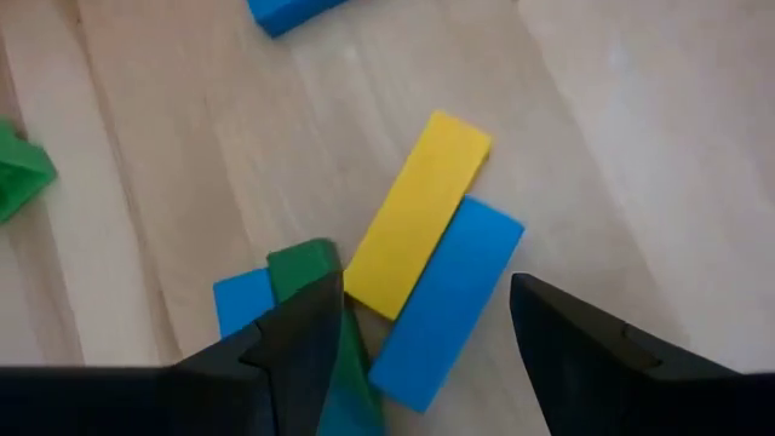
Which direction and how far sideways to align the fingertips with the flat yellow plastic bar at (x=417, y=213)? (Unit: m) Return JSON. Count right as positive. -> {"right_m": -0.001}
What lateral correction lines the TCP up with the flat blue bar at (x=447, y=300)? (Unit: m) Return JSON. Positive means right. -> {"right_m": 0.009}
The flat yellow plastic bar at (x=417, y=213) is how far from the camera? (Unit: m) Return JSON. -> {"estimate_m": 0.140}
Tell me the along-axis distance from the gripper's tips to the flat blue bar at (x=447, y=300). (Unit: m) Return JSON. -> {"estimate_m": 0.022}
